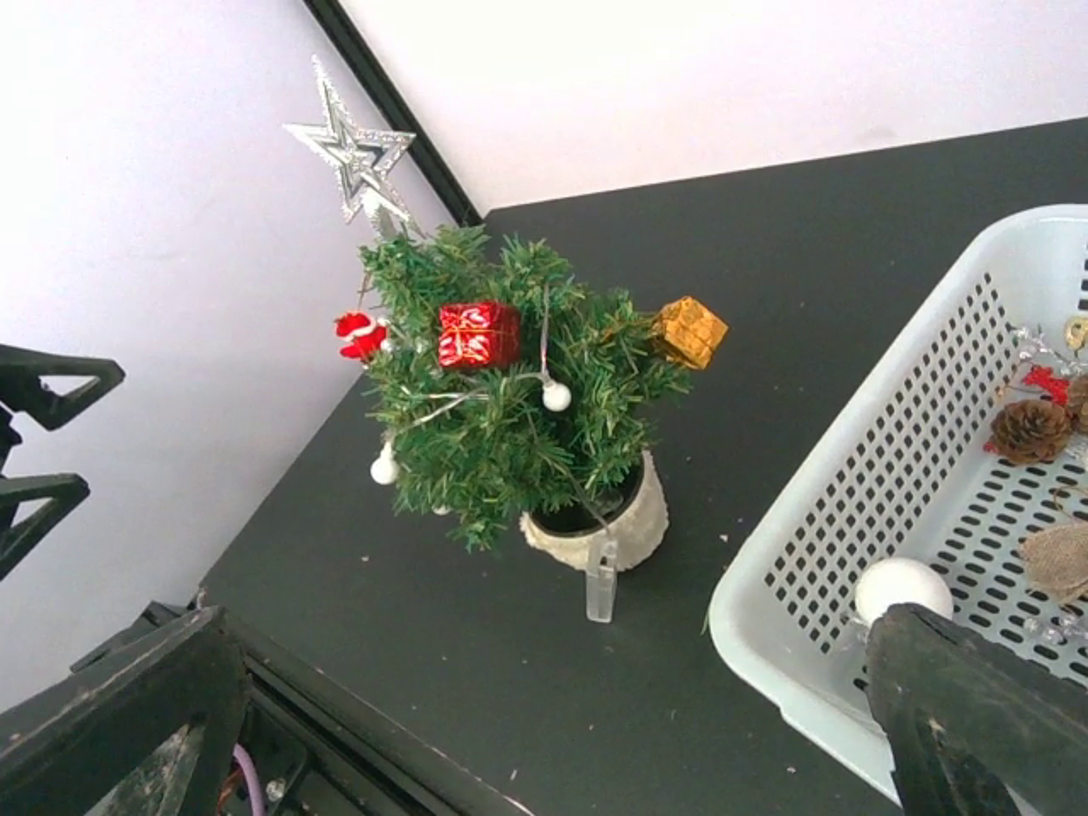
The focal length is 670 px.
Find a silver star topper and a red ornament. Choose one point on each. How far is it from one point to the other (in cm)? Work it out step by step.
Silver star topper: pixel (361, 153), depth ≈ 32.4 cm
Red ornament: pixel (481, 332), depth ≈ 33.6 cm
Difference across the image ≈ 10.4 cm
Depth difference = 33.6 − 32.4 = 1.2 cm
Total distance = √(difference across the image² + depth difference²) = √(10.4² + 1.2²) = 10.5 cm
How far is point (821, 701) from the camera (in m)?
0.294
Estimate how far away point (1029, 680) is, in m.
0.068
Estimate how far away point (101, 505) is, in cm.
77.6
